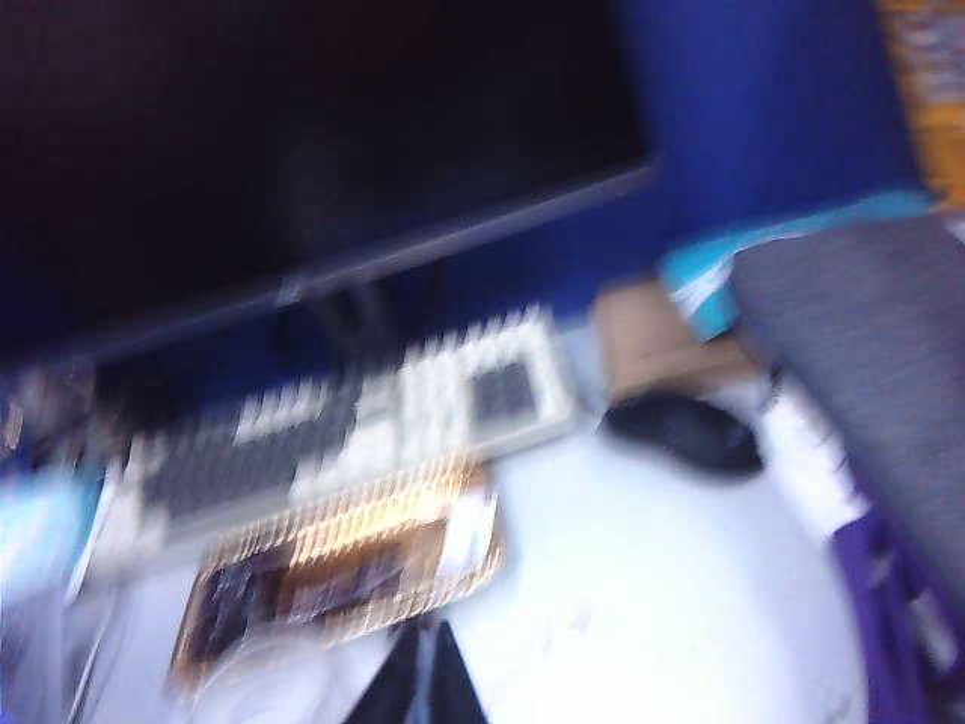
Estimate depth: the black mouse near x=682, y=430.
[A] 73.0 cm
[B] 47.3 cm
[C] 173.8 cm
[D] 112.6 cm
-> [B] 47.3 cm
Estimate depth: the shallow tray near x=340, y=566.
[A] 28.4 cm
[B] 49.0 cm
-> [B] 49.0 cm
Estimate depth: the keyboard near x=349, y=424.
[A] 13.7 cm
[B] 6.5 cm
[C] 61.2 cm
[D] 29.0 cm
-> [C] 61.2 cm
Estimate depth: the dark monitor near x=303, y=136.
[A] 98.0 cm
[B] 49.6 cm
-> [B] 49.6 cm
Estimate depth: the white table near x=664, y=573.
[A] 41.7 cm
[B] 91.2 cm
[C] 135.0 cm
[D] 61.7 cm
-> [A] 41.7 cm
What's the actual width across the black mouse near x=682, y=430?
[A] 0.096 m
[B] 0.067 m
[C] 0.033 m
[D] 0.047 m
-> [D] 0.047 m
